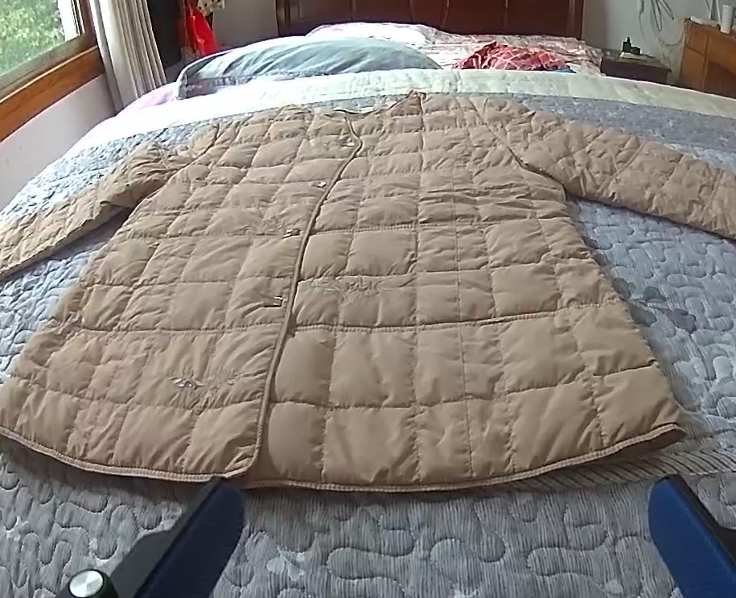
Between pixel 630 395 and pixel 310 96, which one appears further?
pixel 310 96

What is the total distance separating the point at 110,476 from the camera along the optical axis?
0.283 meters

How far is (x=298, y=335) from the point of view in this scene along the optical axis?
33.2 centimetres

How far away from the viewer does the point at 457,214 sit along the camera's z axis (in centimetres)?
41.9

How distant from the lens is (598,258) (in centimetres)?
38.1

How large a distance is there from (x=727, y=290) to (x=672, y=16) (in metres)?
3.018

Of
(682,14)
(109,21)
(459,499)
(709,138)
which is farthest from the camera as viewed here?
(682,14)

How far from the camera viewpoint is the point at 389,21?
2.534m

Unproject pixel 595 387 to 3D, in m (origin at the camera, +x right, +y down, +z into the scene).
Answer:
(0.132, 0.051, 0.263)

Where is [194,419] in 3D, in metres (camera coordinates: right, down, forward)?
(-0.111, 0.073, 0.291)

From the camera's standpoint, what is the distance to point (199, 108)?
2.888ft

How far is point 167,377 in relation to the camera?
0.318 m

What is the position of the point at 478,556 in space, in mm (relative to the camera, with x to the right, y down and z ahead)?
(53, 130, 220)

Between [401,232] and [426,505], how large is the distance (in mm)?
231

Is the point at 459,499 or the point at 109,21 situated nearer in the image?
the point at 459,499

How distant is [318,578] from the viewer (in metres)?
0.223

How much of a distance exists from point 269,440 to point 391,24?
2.690m

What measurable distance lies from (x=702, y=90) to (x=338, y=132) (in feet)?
8.975

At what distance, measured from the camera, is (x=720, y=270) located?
358 mm

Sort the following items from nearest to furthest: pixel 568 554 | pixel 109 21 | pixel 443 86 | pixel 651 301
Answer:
pixel 568 554 → pixel 651 301 → pixel 443 86 → pixel 109 21

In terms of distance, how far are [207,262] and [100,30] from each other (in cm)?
200.9

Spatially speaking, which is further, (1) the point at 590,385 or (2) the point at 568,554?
(1) the point at 590,385

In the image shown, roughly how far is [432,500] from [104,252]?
38.9 cm
